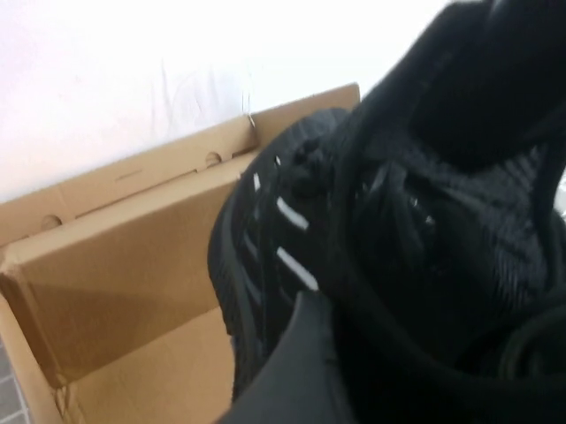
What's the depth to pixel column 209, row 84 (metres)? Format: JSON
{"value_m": 0.589}
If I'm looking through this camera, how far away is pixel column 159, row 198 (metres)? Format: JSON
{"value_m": 0.445}
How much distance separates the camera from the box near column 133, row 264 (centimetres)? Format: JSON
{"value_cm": 40.1}
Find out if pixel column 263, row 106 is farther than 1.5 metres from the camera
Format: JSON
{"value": false}
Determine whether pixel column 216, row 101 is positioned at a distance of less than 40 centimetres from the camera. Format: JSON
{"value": false}
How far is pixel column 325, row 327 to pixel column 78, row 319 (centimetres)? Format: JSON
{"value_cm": 36.3}
